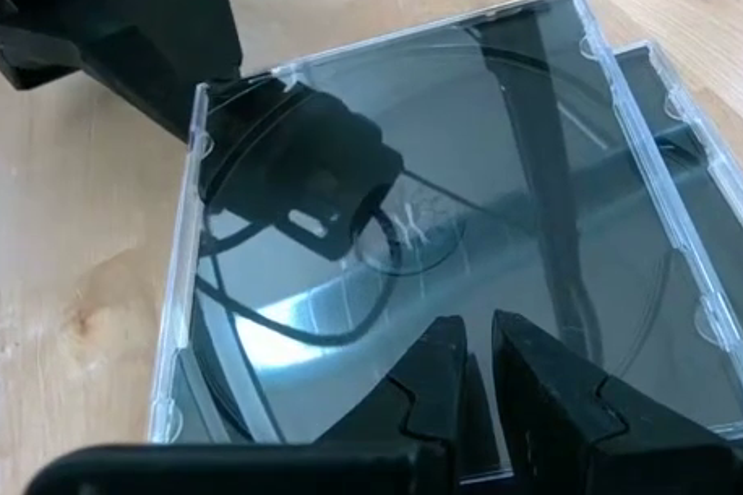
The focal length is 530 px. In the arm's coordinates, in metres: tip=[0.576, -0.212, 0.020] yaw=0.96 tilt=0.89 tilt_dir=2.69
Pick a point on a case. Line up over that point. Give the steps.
Case: at (476, 107)
Going straight down, the gripper lands at: (486, 365)
Error right in the picture ≈ 0.002 m
Error up in the picture ≈ 0.087 m
Picture right, in the arm's axes = (cos(yaw), sin(yaw)) = (cos(0.96), sin(0.96)) = (0.574, 0.819)
Picture up, in the arm's axes = (-sin(yaw), cos(yaw)) = (-0.819, 0.574)
Move = error right * picture right + error up * picture up = 0.002 * (0.574, 0.819) + 0.087 * (-0.819, 0.574) = (-0.070, 0.052) m
Goal = tip + move = (0.576, -0.212) + (-0.070, 0.052) = (0.506, -0.160) m
Length of the move = sqrt((-0.070)^2 + 0.052^2) = 0.087 m
Lined up before the move (within 0.02 m)? 0.087 >= 0.02, so no
